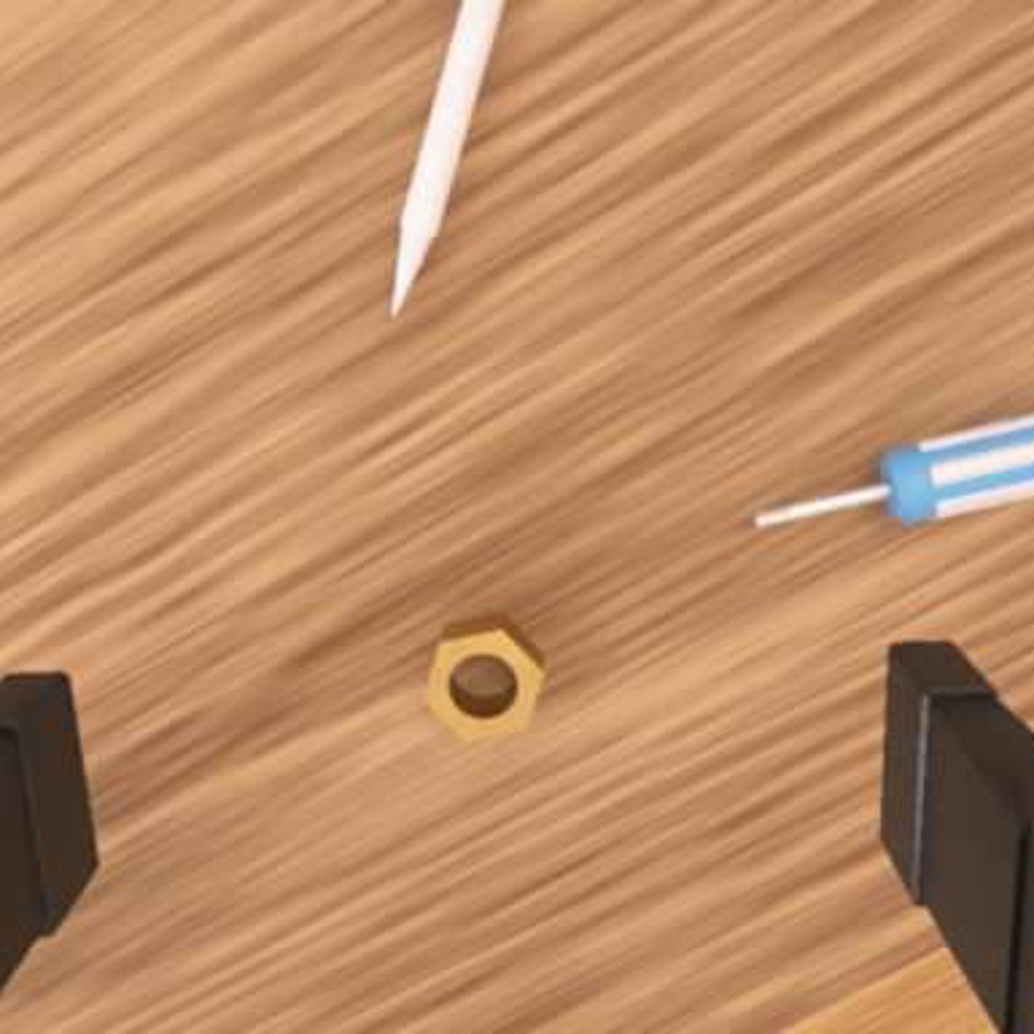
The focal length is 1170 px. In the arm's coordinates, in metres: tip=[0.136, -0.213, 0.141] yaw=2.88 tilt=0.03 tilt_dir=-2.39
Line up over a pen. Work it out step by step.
Pen: pixel (445, 135)
Going straight down, the gripper lands at: (512, 443)
Offset right in the image ≈ -0.014 m
Offset up in the image ≈ 0.085 m
Image right, in the arm's axes = (cos(yaw), sin(yaw)) = (cos(2.88), sin(2.88)) = (-0.966, 0.259)
Image up, in the arm's axes = (-sin(yaw), cos(yaw)) = (-0.259, -0.966)
Move = offset right × image right + offset up × image up = -0.014 × (-0.966, 0.259) + 0.085 × (-0.259, -0.966) = (-0.008, -0.086) m
Goal = tip + move = (0.136, -0.213) + (-0.008, -0.086) = (0.128, -0.299) m
Length of the move = √((-0.008)² + (-0.086)²) = 0.086 m
Lined up to begin with (within 0.02 m)? 0.086 ≥ 0.02, so no
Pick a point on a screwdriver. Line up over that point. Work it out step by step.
Screwdriver: pixel (984, 467)
Going straight down, the gripper lands at: (512, 443)
Offset right in the image ≈ 0.131 m
Offset up in the image ≈ -0.007 m
Image right, in the arm's axes = (cos(yaw), sin(yaw)) = (cos(2.88), sin(2.88)) = (-0.966, 0.259)
Image up, in the arm's axes = (-sin(yaw), cos(yaw)) = (-0.259, -0.966)
Move = offset right × image right + offset up × image up = 0.131 × (-0.966, 0.259) + (-0.007) × (-0.259, -0.966) = (-0.125, 0.041) m
Goal = tip + move = (0.136, -0.213) + (-0.125, 0.041) = (0.011, -0.172) m
Length of the move = √((-0.125)² + 0.041²) = 0.132 m
Lined up to begin with (within 0.02 m)? 0.132 ≥ 0.02, so no
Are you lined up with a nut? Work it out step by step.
Nut: pixel (475, 706)
Going straight down, the gripper lands at: (512, 443)
Offset right in the image ≈ -0.014 m
Offset up in the image ≈ -0.079 m
Image right, in the arm's axes = (cos(yaw), sin(yaw)) = (cos(2.88), sin(2.88)) = (-0.966, 0.259)
Image up, in the arm's axes = (-sin(yaw), cos(yaw)) = (-0.259, -0.966)
Move = offset right × image right + offset up × image up = -0.014 × (-0.966, 0.259) + (-0.079) × (-0.259, -0.966) = (0.034, 0.073) m
Goal = tip + move = (0.136, -0.213) + (0.034, 0.073) = (0.170, -0.140) m
Length of the move = √(0.034² + 0.073²) = 0.081 m
Lined up (within 0.02 m)? 0.081 ≥ 0.02, so no
